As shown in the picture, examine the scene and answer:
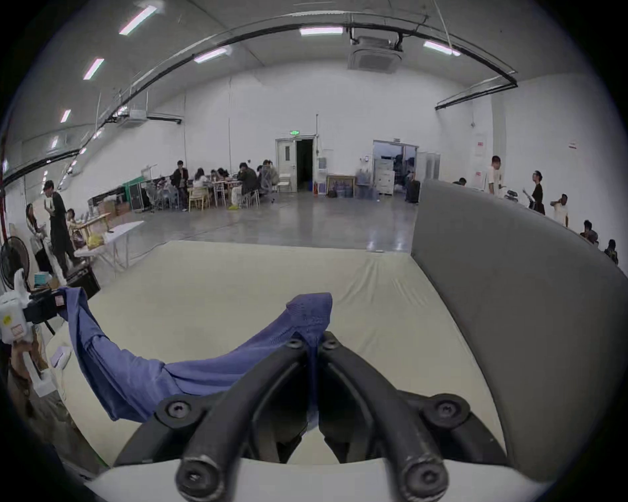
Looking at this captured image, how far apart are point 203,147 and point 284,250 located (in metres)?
8.036

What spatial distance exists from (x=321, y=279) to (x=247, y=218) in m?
3.547

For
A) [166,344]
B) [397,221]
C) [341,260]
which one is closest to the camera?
[166,344]

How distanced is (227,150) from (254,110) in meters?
1.907

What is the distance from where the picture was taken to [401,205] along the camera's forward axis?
17.889 ft

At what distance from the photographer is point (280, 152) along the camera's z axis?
20.702 ft

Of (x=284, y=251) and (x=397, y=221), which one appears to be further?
(x=397, y=221)

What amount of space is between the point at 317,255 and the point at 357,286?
37.6 centimetres

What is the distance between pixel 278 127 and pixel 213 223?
14.918 feet

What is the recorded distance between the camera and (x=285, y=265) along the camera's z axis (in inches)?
41.49

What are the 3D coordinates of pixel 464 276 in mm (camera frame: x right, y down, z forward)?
(587, 101, 582)

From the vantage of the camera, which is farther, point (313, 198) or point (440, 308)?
point (313, 198)

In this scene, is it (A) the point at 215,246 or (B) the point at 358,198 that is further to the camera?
(B) the point at 358,198

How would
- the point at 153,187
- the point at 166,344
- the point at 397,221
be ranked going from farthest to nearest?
1. the point at 153,187
2. the point at 397,221
3. the point at 166,344

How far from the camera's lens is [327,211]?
4.527 m

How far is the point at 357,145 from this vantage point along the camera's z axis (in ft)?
19.214

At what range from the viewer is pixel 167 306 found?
2.241ft

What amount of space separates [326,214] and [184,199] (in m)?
4.566

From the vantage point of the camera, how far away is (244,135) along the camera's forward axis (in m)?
6.027

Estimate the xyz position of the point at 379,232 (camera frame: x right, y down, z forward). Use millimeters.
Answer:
(1206, -344, 3353)

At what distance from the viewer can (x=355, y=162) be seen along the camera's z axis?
240.95 inches

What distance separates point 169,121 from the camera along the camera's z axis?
18.804 ft

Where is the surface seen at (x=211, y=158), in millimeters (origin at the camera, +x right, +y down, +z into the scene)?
(-4255, -3828, 6495)
